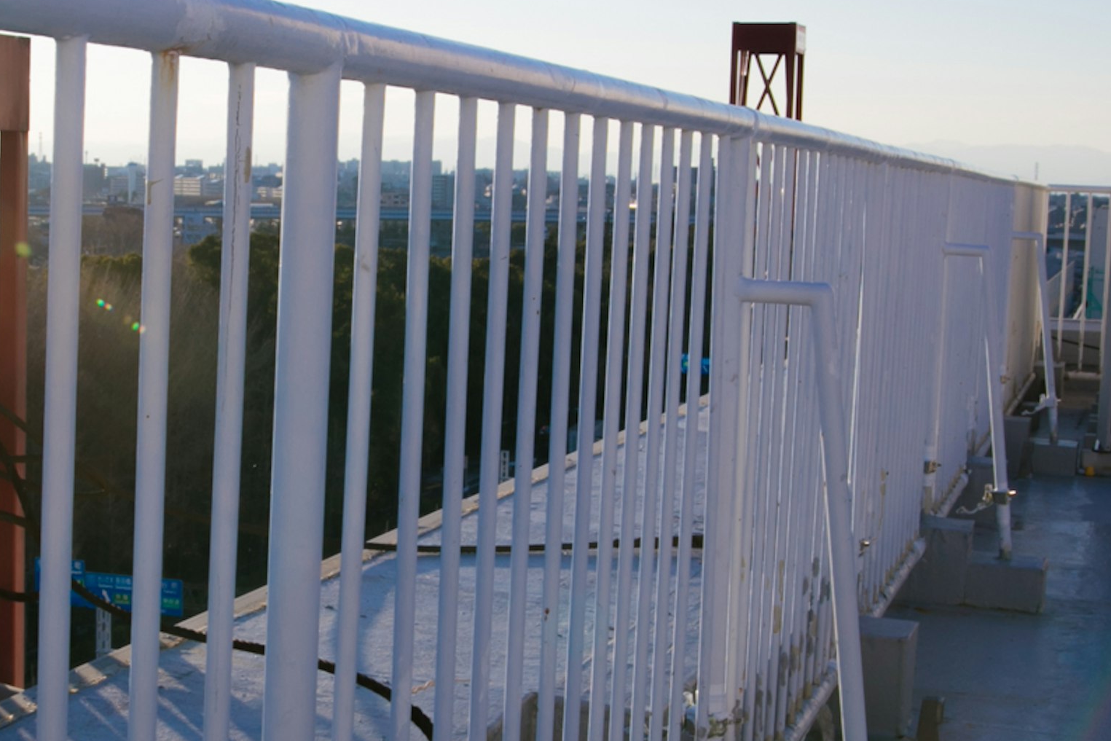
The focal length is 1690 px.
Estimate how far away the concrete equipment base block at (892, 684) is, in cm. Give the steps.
Edges: (888, 617), (890, 739)
Actual size ≈ 35.1 cm
Size in the image = √((890 − 888)² + (739 − 617)²) = 122 px
Depth = focal length × actual size ÷ size in the image = 1690 × 35.1 ÷ 122 = 486.2 cm
